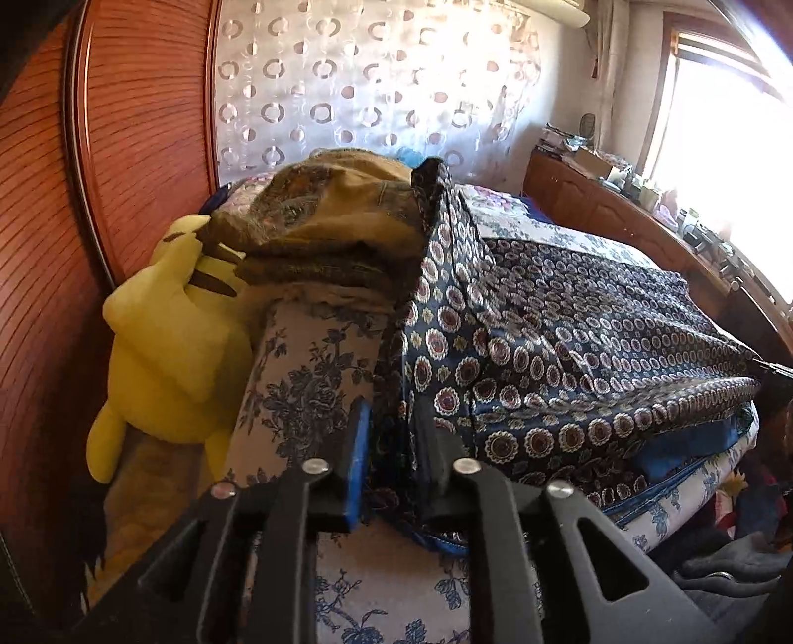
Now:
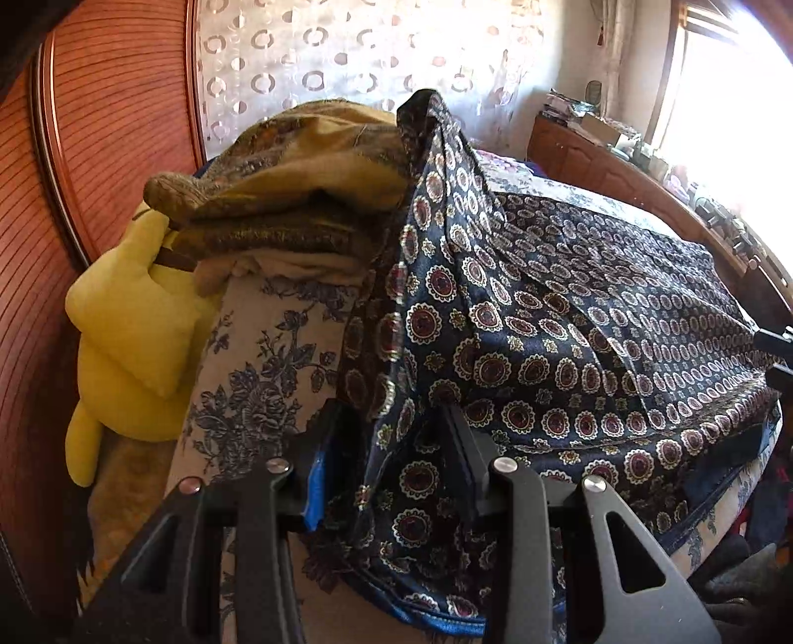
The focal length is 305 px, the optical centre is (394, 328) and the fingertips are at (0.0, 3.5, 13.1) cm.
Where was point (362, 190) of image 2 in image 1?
[388, 242]
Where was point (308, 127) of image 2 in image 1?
[336, 178]
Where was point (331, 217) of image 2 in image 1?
[365, 260]
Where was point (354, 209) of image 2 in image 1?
[382, 255]
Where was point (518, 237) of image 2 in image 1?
[503, 276]
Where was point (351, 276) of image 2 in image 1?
[377, 305]
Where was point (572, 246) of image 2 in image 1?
[549, 282]
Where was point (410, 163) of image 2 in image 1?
[423, 220]
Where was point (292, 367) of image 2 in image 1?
[337, 368]
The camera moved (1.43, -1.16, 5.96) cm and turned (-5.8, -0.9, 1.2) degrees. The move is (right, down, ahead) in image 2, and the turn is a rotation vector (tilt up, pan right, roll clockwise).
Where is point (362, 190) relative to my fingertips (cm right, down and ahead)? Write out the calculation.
Same point in image 1: (388, 242)
Lens distortion: too large to triangulate
Depth ~ 13.6 cm
Right of the camera ~ -1.5 cm
Down from the camera ~ -6.7 cm
From the fingertips = (right, down, depth) - fingertips = (-1.5, -6.7, 13.6) - (0.0, 3.5, 13.1) = (-1.5, -10.2, 0.5) cm
If I closed now, would that point be between the fingertips? no
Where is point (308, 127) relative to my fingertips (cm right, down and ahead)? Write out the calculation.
Same point in image 1: (336, 178)
Lens distortion: too large to triangulate
Depth ~ 20.9 cm
Right of the camera ~ -7.2 cm
Down from the camera ~ -17.0 cm
From the fingertips = (right, down, depth) - fingertips = (-7.2, -17.0, 20.9) - (0.0, 3.5, 13.1) = (-7.2, -20.5, 7.8) cm
If I closed now, would that point be between the fingertips? no
